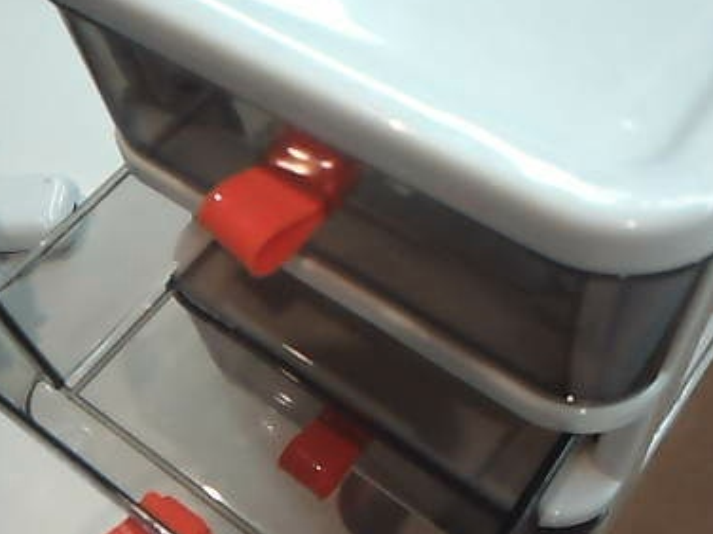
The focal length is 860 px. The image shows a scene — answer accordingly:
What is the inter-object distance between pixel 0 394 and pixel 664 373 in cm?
12.7

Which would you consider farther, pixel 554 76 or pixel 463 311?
pixel 463 311

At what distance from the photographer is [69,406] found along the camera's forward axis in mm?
209

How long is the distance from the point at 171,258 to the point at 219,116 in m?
0.074

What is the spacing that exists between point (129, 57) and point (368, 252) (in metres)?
0.057

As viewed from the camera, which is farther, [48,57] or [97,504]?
[48,57]

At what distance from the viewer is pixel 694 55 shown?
121 millimetres

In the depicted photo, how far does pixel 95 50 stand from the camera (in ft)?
0.532

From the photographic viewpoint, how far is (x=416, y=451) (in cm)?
20.4

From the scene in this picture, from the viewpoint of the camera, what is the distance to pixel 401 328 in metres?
0.156

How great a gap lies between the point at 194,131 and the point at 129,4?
0.033 metres

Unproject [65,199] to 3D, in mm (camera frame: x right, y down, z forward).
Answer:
(-147, -34, 432)

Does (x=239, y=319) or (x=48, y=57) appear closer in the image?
(x=239, y=319)

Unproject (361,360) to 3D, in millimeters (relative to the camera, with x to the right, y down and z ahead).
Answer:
(1, 23, 214)

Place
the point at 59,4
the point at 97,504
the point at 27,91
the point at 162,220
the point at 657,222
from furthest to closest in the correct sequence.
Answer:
the point at 27,91
the point at 97,504
the point at 162,220
the point at 59,4
the point at 657,222

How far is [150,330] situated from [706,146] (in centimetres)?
15.4

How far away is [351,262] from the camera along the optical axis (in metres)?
0.160

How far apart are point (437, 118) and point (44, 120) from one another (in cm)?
42.4

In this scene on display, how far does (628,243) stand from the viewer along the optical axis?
0.350ft

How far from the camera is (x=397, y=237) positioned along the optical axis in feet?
0.492

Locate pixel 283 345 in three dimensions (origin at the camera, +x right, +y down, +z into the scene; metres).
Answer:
(-0.019, 0.020, 0.218)

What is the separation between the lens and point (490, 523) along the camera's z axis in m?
0.199

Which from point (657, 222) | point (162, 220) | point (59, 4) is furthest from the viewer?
point (162, 220)
